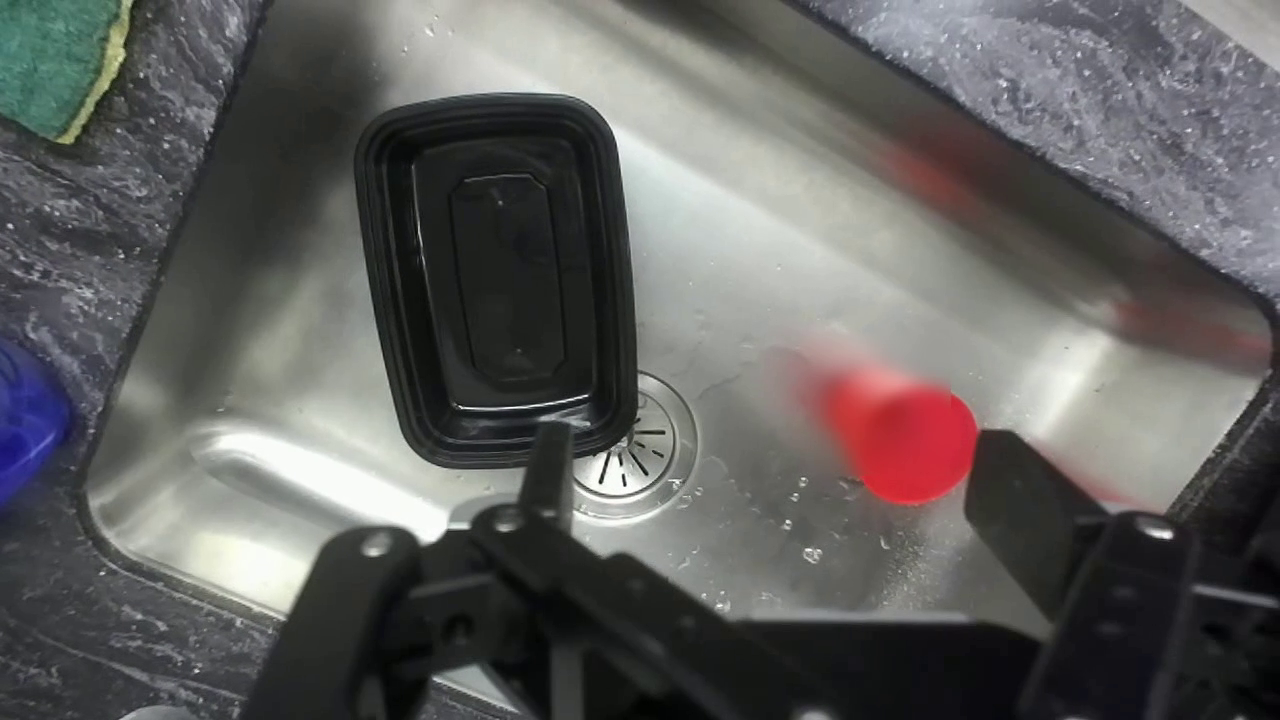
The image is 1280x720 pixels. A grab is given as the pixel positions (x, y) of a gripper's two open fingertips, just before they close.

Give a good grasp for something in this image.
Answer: [[851, 479], [949, 380]]

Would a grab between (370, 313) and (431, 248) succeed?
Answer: No

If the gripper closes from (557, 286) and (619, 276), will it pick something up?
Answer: No

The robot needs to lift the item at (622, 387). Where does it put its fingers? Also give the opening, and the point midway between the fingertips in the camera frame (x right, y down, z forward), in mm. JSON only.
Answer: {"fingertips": [[365, 292], [435, 286]], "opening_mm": 43, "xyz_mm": [-151, -47, 461]}

